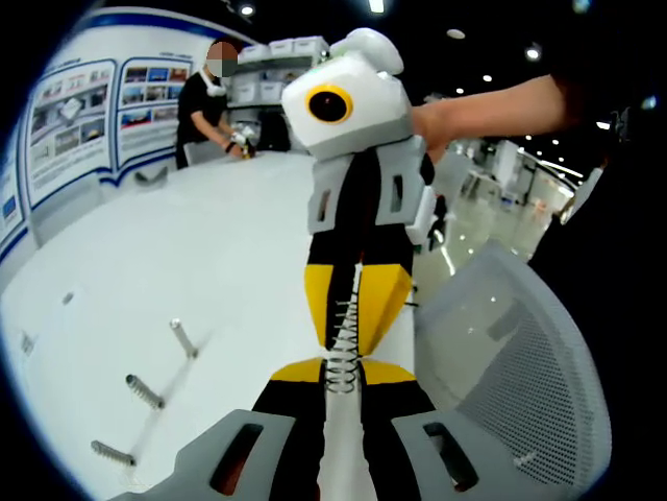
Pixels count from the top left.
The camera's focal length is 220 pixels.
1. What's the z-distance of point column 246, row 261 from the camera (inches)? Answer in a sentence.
From the lens, point column 246, row 261 is about 14.2 inches away.
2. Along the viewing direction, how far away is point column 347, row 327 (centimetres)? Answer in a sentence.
The z-distance from the camera to point column 347, row 327 is 11.7 centimetres.
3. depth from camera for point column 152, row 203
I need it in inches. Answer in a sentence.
From the lens, point column 152, row 203 is about 21.3 inches away.
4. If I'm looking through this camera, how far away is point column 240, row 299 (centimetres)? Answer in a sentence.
The camera is separated from point column 240, row 299 by 28.7 centimetres.
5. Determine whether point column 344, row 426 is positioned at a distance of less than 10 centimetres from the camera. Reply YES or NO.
NO
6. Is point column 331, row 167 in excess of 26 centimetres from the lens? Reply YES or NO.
NO
